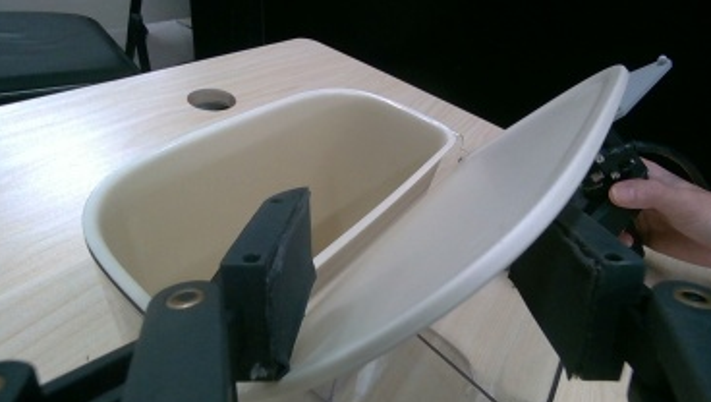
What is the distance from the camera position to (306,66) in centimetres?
56.8

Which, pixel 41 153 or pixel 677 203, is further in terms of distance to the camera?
pixel 41 153

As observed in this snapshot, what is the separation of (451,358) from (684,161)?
0.766ft

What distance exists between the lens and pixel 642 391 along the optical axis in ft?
0.22

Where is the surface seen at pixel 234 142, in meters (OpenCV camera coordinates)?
(-0.051, -0.025, 0.179)

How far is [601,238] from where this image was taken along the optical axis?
7.7 cm

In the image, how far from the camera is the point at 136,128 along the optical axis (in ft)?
1.28

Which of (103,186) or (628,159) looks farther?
(628,159)

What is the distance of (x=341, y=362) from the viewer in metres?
0.08

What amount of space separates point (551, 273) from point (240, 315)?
6.1 centimetres

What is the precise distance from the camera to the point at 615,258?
7.1 centimetres

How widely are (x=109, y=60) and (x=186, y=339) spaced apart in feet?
3.59

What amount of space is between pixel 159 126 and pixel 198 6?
3.965 feet

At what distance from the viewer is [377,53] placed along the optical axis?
99.1cm

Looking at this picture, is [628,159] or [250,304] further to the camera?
[628,159]

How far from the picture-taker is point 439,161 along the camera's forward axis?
19.2cm

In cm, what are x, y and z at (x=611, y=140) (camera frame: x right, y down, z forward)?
(18.2, -4.3, 28.8)
